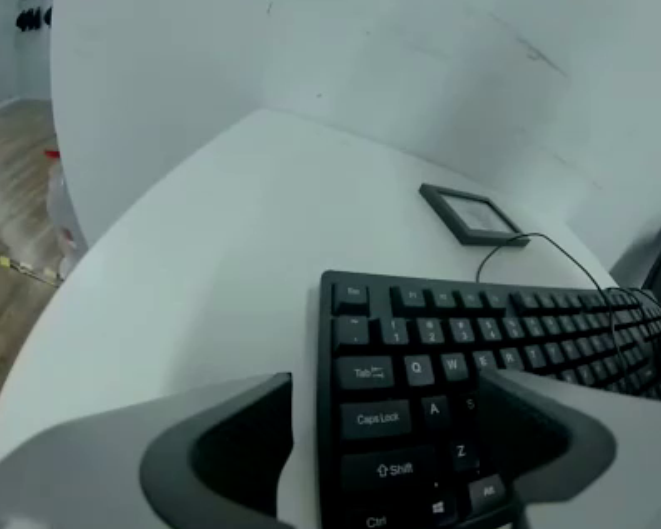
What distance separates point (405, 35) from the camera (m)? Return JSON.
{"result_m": 0.304}
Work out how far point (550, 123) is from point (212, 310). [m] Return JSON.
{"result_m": 0.633}
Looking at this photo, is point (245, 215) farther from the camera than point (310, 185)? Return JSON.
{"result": false}
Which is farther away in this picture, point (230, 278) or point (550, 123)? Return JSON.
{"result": "point (550, 123)"}
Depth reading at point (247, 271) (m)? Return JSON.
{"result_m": 0.167}
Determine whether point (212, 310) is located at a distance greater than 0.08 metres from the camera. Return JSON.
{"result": true}
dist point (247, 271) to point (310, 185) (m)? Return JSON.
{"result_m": 0.127}
